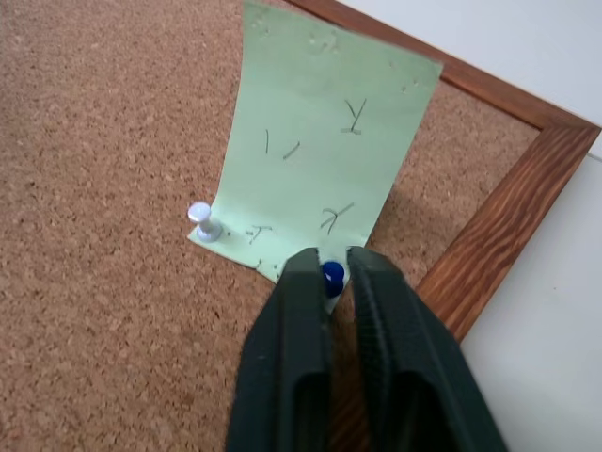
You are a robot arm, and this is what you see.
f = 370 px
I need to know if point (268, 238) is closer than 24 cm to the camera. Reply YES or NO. YES
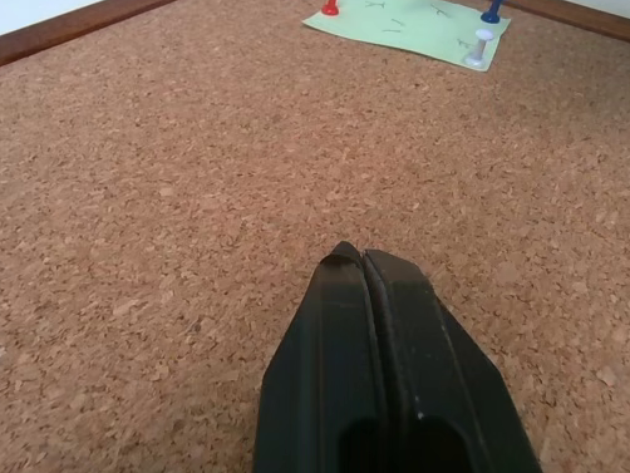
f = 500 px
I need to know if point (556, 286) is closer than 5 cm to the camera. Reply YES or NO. NO
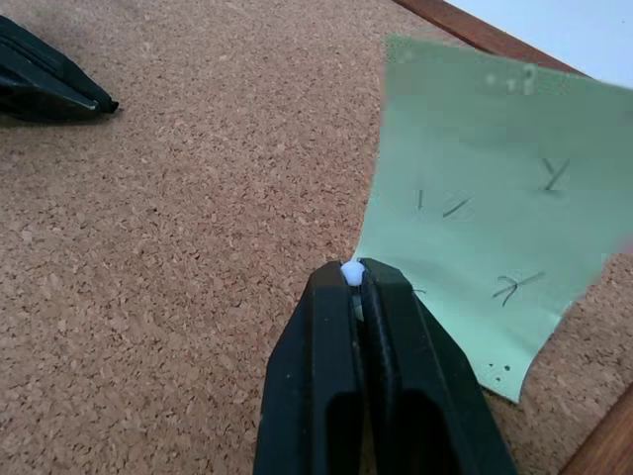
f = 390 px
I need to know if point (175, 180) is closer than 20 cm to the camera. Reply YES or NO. YES
